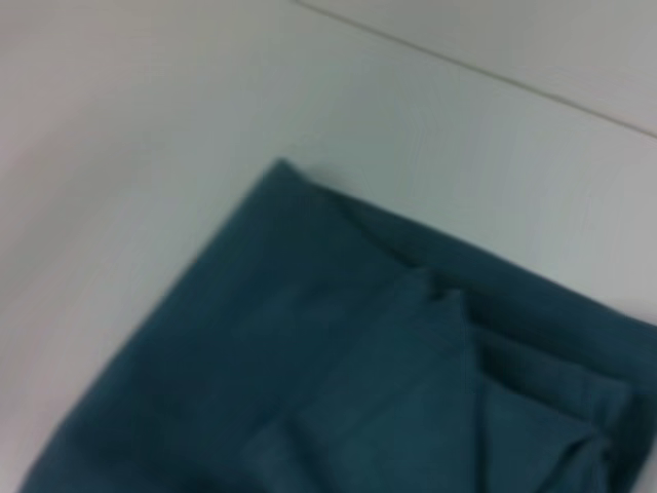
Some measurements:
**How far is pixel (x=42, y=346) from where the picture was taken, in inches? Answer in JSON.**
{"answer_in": 14.9}

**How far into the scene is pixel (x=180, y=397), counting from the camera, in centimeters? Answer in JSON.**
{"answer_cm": 33.1}

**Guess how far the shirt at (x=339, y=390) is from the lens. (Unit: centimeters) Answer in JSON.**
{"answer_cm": 31.6}

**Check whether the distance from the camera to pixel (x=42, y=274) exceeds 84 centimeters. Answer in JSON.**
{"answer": false}

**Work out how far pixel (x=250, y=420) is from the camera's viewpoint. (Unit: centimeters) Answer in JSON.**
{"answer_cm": 31.8}

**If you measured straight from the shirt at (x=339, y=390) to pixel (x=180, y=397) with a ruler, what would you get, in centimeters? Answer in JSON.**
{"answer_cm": 8.6}

